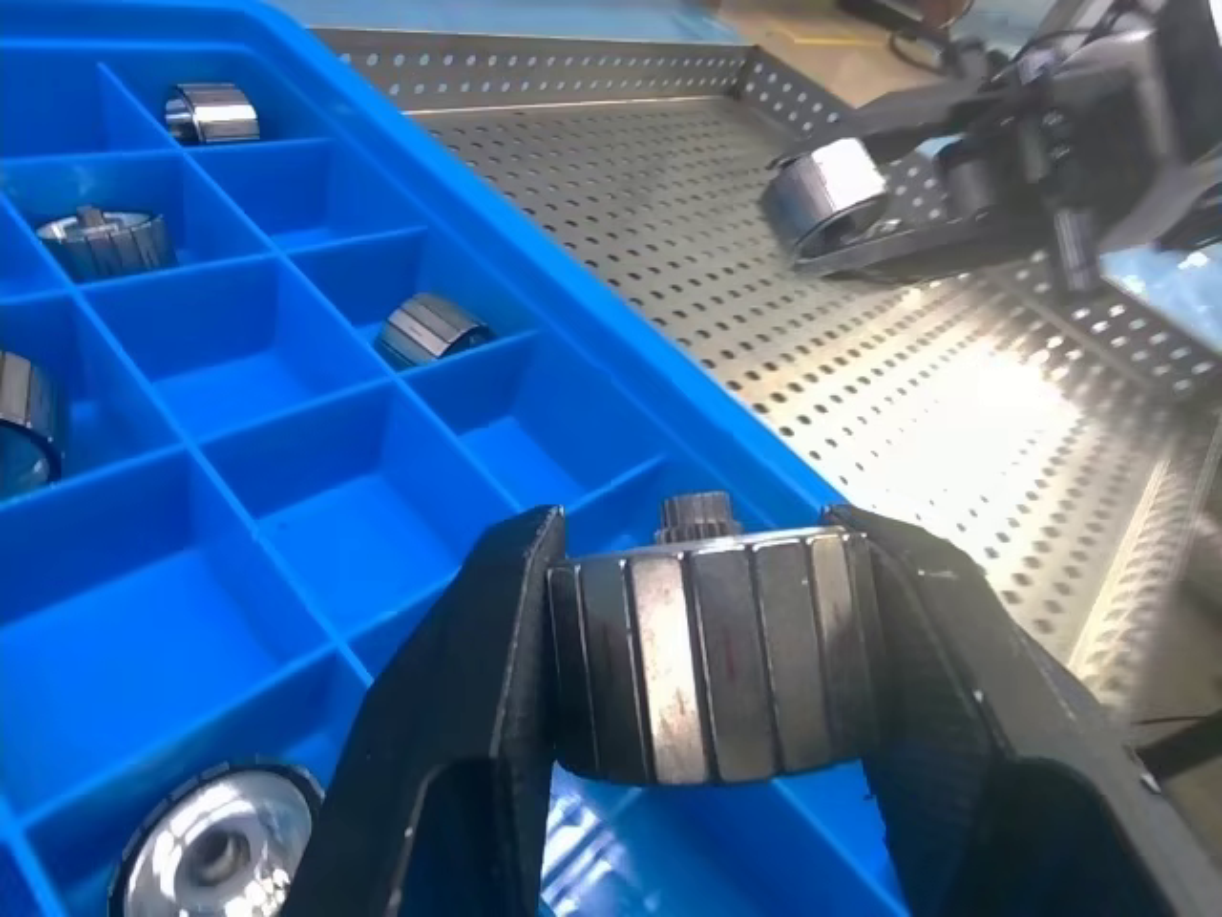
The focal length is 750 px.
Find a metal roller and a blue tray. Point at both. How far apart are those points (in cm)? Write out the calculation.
Metal roller: pixel (205, 113), depth ≈ 24.8 cm
Blue tray: pixel (273, 497), depth ≈ 18.5 cm
Difference across the image ≈ 13.6 cm
Depth difference = 24.8 - 18.5 = 6.3 cm
Total distance = √(difference across the image² + depth difference²) = √(13.6² + 6.3²) = 15.0 cm
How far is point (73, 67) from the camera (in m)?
0.232
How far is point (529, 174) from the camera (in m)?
0.387
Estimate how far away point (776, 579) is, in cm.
7.9
